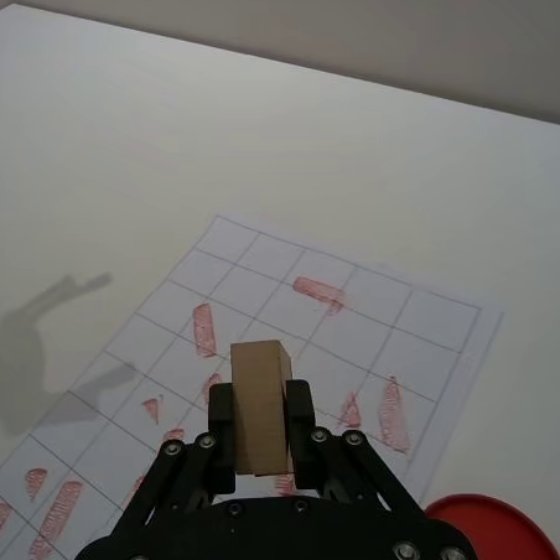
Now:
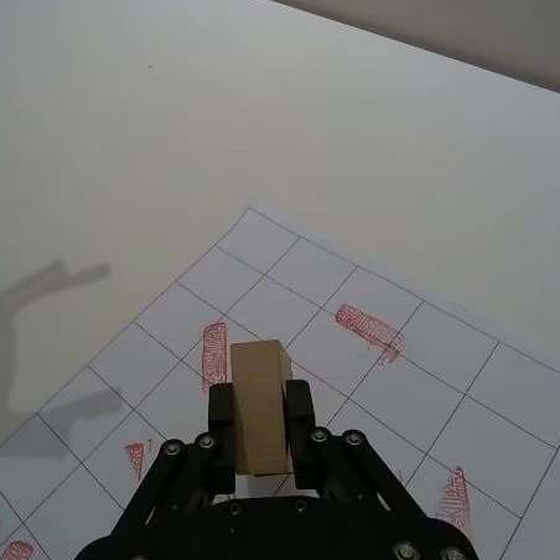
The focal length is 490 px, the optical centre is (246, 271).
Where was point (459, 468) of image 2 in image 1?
[392, 377]
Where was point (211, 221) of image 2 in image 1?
[188, 229]
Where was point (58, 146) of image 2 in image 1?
[52, 187]
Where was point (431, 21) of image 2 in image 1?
[344, 55]
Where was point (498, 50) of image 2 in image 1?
[397, 72]
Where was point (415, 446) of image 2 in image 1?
[360, 367]
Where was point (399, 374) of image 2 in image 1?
[344, 320]
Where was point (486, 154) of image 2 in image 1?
[395, 152]
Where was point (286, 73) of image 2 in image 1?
[234, 107]
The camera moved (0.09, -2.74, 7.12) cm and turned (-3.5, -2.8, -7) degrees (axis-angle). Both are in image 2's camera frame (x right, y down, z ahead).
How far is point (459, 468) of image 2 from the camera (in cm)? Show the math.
In image 1: (392, 377)
Lens distortion: small
Corrected for the turn = (392, 377) rotated by (3.5, 2.8, 7) degrees = (404, 366)
Parallax in y = 366 - 468 = -102 px
Pixels from centre = 366 - 271 = 95 px
Depth = (focal length * move down - pixels from centre * move ahead) / parallax = (490 * (-2.74) - 95 * 7.12) / (-102) = (-1342.6 - 676.4) / (-102) = -2019 / (-102) = 19.8 cm
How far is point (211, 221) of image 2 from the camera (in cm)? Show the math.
In image 1: (188, 229)
Lens distortion: small
Corrected for the turn = (188, 229) rotated by (3.5, 2.8, 7) degrees = (219, 194)
Parallax in y = 194 - 221 = -27 px
Pixels from centre = 194 - 271 = -77 px
Depth = (focal length * move down - pixels from centre * move ahead) / parallax = (490 * (-2.74) - (-77) * 7.12) / (-27) = (-1342.6 - (-548.24)) / (-27) = -794.36 / (-27) = 29.4 cm
